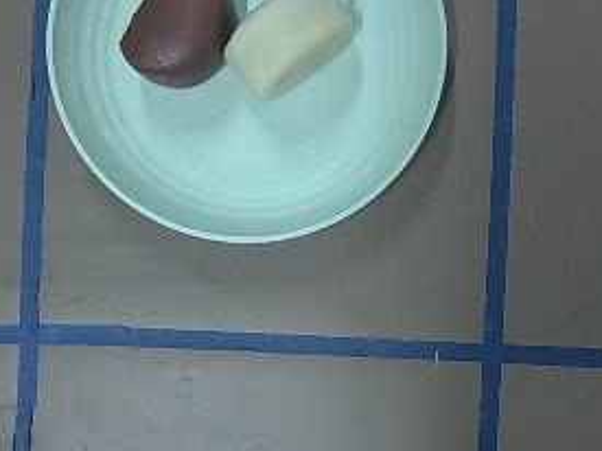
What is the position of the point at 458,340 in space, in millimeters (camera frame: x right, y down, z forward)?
(82, 60, 522)

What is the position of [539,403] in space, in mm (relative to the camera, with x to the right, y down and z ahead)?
(124, 93, 518)

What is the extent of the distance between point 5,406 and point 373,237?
21.1cm

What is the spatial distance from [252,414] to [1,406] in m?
0.131

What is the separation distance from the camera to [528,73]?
20.77 inches

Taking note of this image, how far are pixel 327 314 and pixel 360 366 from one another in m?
0.032

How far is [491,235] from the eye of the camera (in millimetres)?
524

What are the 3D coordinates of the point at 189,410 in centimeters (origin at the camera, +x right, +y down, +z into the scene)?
(-5.8, 9.7, 52.8)

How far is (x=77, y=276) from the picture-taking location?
535 mm

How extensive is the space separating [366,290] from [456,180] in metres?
0.074

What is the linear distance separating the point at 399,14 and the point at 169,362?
21.6 cm

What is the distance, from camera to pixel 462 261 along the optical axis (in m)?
0.524

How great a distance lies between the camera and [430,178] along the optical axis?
52.8 cm

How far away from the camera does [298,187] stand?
1.727 feet

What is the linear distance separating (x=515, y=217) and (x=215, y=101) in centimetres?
16.8

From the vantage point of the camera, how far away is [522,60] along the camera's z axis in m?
0.528

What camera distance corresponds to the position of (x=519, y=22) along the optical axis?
0.529m

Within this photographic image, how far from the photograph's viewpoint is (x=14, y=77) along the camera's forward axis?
0.543 metres
